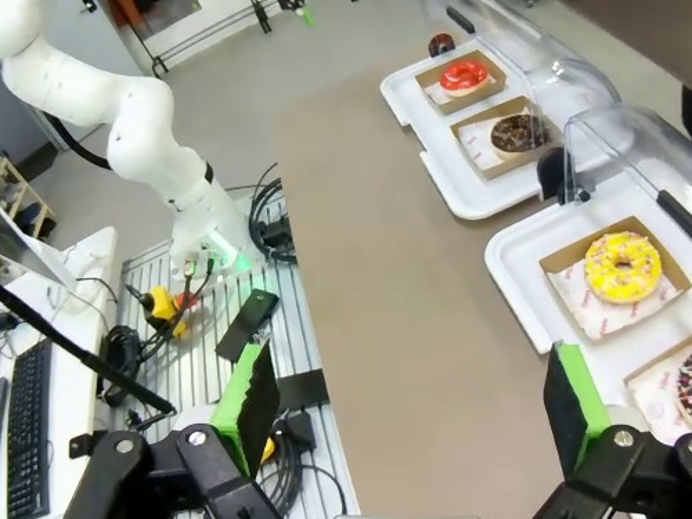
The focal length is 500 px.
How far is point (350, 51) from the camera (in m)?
3.092
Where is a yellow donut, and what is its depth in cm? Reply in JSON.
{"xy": [623, 265], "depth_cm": 54.7}
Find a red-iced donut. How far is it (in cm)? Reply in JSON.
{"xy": [465, 72], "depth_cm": 90.6}
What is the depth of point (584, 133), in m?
0.523
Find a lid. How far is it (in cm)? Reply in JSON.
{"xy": [651, 169], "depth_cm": 45.6}
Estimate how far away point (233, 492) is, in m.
0.079
